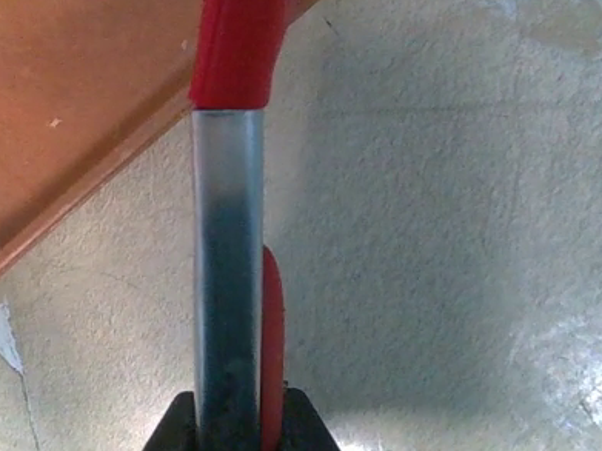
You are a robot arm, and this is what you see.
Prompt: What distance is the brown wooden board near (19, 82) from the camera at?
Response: Close to 3.8 in.

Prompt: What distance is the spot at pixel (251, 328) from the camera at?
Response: Close to 2.8 in.

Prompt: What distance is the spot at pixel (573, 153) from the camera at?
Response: Close to 3.6 in.

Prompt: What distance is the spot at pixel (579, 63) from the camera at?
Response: Close to 3.5 in.

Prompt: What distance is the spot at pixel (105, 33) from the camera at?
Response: Close to 3.6 in.

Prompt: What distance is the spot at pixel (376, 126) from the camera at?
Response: Close to 3.7 in.

